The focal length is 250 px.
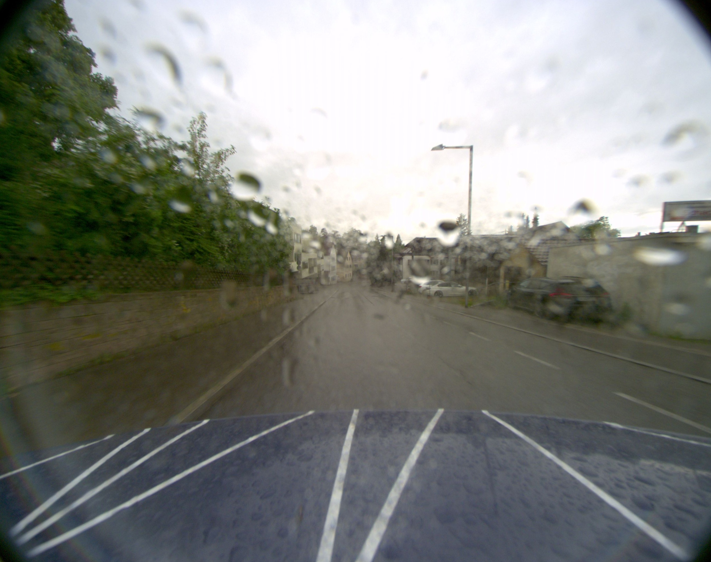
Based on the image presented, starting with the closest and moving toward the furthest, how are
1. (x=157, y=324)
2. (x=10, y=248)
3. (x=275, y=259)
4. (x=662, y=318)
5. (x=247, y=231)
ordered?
(x=10, y=248) < (x=157, y=324) < (x=662, y=318) < (x=247, y=231) < (x=275, y=259)

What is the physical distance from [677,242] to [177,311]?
13109 mm

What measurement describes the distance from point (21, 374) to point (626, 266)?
45.1 feet

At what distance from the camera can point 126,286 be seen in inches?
229

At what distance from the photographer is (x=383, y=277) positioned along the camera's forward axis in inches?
2263

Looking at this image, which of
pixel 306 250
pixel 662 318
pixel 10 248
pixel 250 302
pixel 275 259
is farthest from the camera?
pixel 306 250

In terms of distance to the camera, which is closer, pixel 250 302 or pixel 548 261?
pixel 250 302

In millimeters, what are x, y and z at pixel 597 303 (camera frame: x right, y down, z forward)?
(7445, 704, 7641)

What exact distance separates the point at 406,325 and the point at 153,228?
7973 millimetres

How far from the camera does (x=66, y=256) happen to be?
4572 mm

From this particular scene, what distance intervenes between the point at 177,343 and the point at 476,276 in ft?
77.0

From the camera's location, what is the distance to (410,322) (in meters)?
9.70

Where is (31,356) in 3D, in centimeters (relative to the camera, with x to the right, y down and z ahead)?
(-438, 102, 340)

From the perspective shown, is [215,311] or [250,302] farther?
[250,302]

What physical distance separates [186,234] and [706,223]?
588 inches

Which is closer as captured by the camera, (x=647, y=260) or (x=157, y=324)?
(x=157, y=324)

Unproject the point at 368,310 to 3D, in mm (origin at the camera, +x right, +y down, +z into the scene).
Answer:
(739, 1690, 14004)

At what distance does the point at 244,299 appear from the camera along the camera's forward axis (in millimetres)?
10199

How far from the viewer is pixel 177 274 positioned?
6.40 meters

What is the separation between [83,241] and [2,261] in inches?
60.5

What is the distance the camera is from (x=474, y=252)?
936 inches

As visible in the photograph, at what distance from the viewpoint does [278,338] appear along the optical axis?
711 cm

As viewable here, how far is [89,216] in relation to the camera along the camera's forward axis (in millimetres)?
4846
